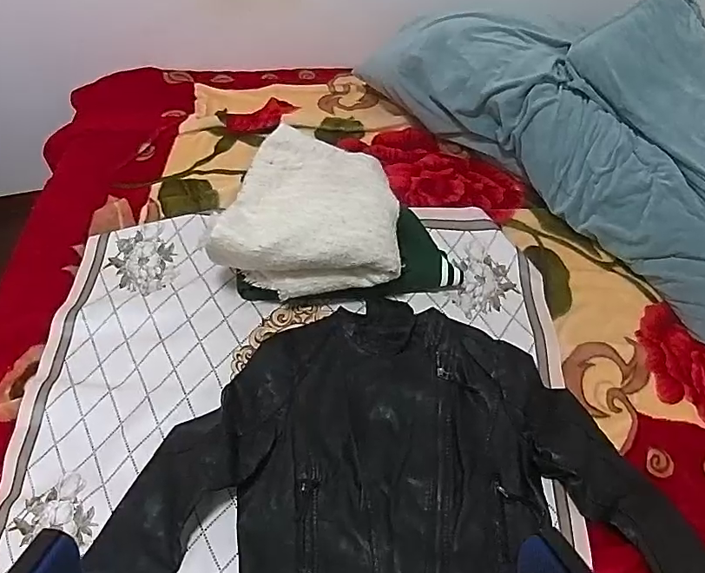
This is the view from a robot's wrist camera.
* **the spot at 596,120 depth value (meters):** 1.014
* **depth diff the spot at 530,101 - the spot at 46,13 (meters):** -0.240
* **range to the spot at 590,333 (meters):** 0.891
